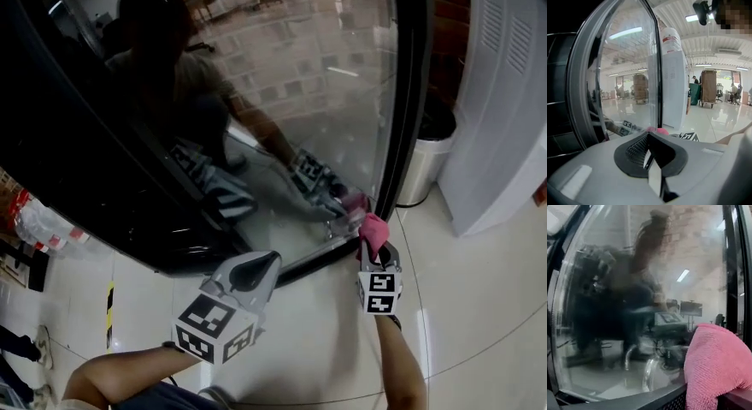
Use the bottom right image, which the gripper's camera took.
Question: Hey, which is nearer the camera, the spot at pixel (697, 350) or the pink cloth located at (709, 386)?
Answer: Of the spot at pixel (697, 350) and the pink cloth located at (709, 386), nearest the camera position is the pink cloth located at (709, 386).

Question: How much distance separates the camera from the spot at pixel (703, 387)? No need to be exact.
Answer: From the lens, the spot at pixel (703, 387) is about 6 cm away.

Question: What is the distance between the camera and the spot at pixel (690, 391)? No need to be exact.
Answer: Seen from the camera, the spot at pixel (690, 391) lies at a depth of 7 cm.

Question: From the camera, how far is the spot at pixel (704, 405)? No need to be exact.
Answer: From the viewpoint of this photo, the spot at pixel (704, 405) is 5 cm away.

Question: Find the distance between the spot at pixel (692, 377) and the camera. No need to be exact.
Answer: The range from the camera to the spot at pixel (692, 377) is 7 cm.

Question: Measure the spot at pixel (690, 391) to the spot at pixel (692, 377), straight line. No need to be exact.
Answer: The vector from the spot at pixel (690, 391) to the spot at pixel (692, 377) has a length of 1 cm.

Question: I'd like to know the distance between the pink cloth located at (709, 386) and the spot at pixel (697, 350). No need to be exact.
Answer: Straight-line distance, the pink cloth located at (709, 386) to the spot at pixel (697, 350): 3 cm.

